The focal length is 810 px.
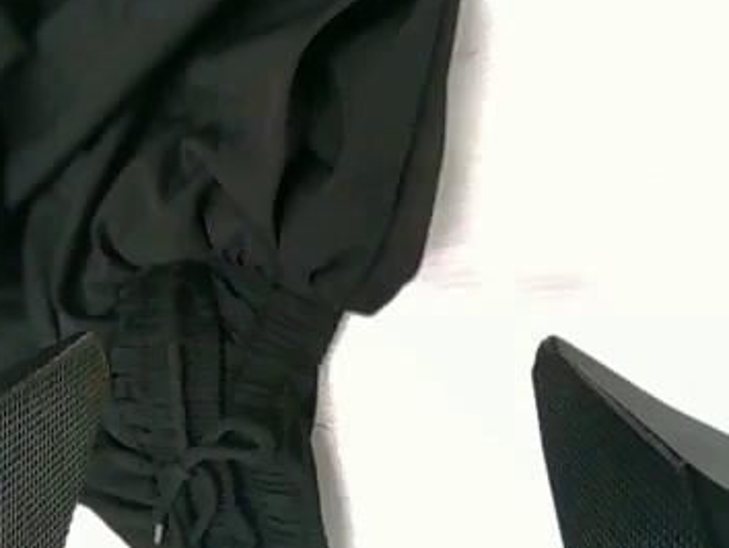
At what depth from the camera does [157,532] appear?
34.3 cm

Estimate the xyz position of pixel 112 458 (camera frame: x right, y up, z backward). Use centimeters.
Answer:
(-10.5, -7.6, -33.3)

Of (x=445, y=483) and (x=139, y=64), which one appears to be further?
(x=445, y=483)

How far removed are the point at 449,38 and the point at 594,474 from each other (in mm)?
167

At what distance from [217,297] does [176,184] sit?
4.8 centimetres

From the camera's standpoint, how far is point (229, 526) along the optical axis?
33.0cm

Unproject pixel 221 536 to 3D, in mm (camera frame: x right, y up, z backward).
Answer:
(-59, -108, -333)

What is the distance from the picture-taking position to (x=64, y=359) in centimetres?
12.8

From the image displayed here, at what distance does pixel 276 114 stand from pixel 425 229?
0.06 m

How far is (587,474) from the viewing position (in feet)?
0.38

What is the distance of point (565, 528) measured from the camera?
129mm

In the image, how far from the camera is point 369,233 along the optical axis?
0.27 meters

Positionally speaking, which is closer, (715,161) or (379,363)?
(715,161)

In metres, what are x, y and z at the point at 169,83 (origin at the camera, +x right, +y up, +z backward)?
(-0.065, 0.064, -0.267)

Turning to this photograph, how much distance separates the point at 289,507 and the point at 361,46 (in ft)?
0.59

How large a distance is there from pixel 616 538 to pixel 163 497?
260 millimetres

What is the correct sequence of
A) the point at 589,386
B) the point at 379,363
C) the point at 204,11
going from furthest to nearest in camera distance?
1. the point at 379,363
2. the point at 204,11
3. the point at 589,386

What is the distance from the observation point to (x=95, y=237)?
28.9 centimetres

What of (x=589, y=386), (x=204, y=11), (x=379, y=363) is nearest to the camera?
(x=589, y=386)

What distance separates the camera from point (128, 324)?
30.1cm

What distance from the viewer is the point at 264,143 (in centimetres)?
24.9

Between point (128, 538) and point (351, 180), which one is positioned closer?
point (351, 180)

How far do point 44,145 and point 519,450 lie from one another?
20.9 centimetres
